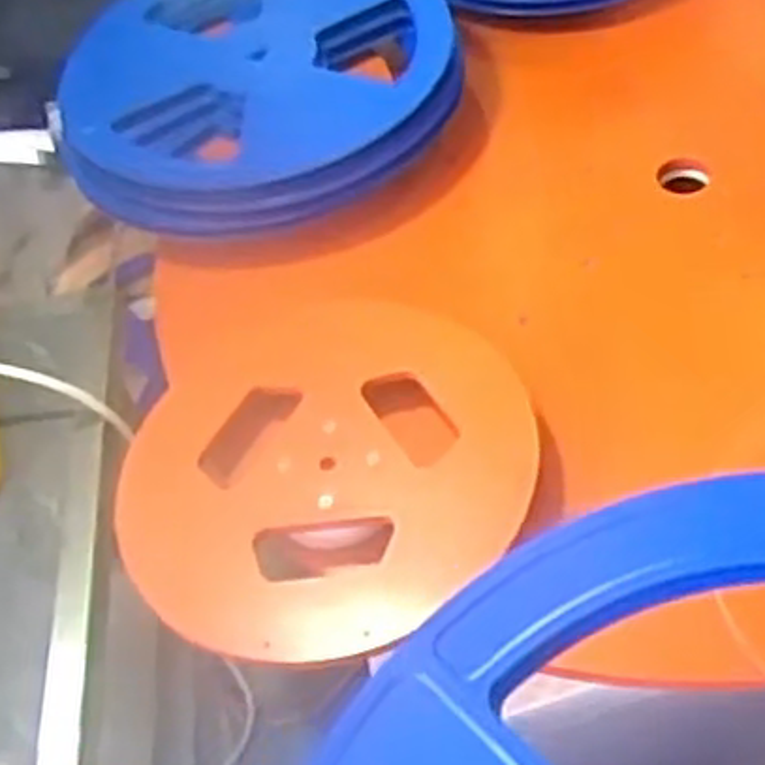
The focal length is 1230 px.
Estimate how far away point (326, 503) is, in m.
0.797
